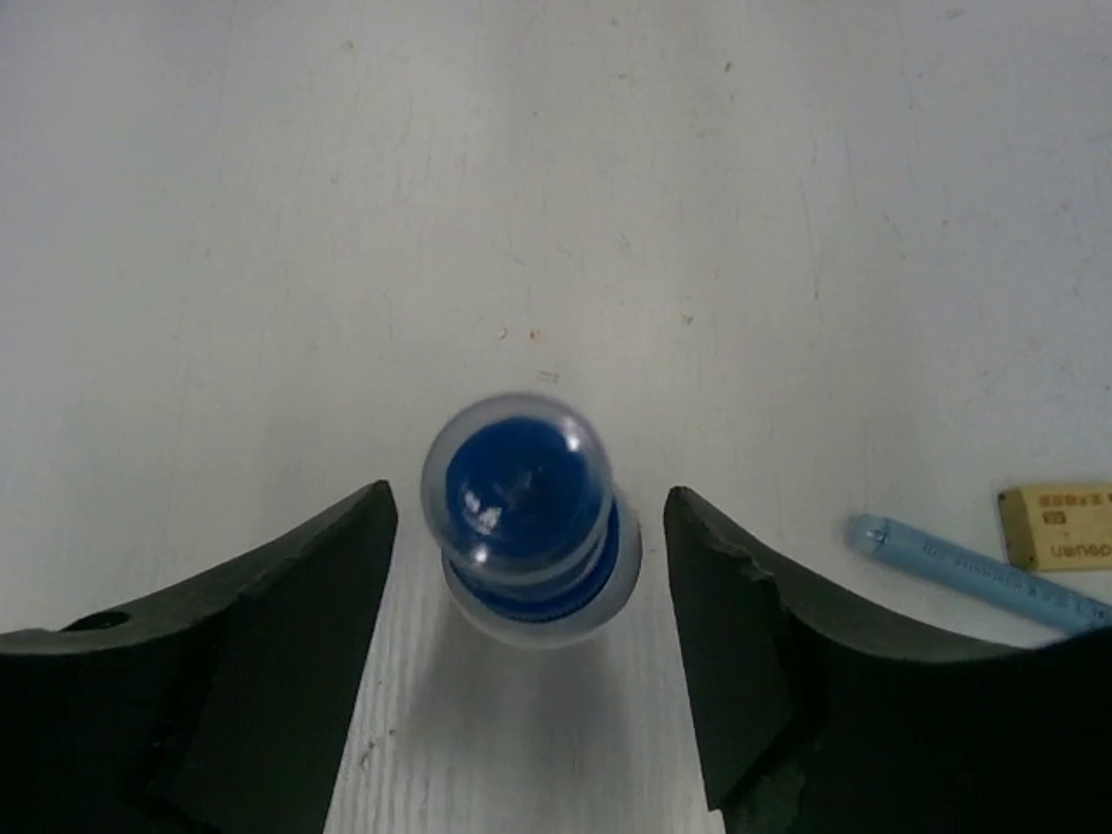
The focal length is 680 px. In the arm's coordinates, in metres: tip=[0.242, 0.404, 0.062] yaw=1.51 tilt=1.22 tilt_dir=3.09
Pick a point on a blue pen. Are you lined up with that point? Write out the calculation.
Blue pen: at (886, 539)
Spot straight below the gripper: (534, 535)
Offset right in the image ≈ 0.091 m
Offset up in the image ≈ -0.002 m
Image right, in the arm's axes = (cos(yaw), sin(yaw)) = (cos(1.51), sin(1.51)) = (0.061, 0.998)
Image up, in the arm's axes = (-sin(yaw), cos(yaw)) = (-0.998, 0.061)
Move = offset right × image right + offset up × image up = 0.091 × (0.061, 0.998) + (-0.002) × (-0.998, 0.061) = (0.008, 0.091) m
New position = tip + move = (0.242, 0.404) + (0.008, 0.091) = (0.250, 0.495) m
Distance to move = √(0.008² + 0.091²) = 0.091 m
Lined up (within 0.02 m)? 0.091 ≥ 0.02, so no
